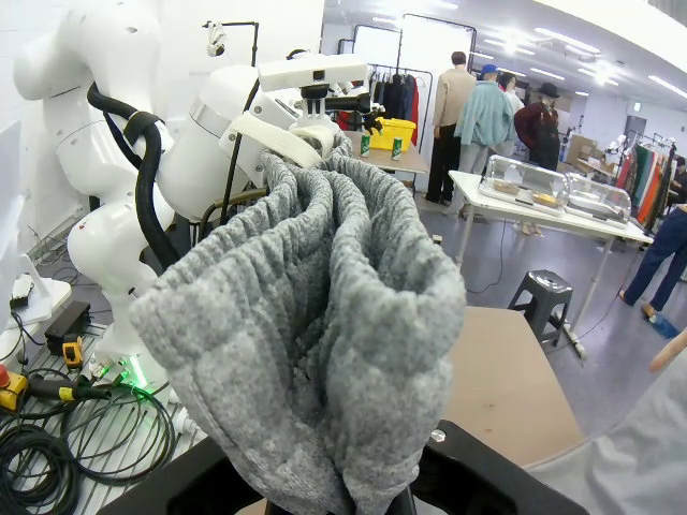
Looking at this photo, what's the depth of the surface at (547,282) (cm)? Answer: about 202.7 cm
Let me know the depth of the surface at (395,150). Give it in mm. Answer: about 2241 mm
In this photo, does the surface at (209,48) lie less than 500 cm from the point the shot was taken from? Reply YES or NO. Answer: YES
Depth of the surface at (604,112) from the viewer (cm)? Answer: about 459.7 cm
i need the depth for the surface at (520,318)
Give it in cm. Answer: about 85.3 cm
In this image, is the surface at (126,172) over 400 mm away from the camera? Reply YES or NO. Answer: YES
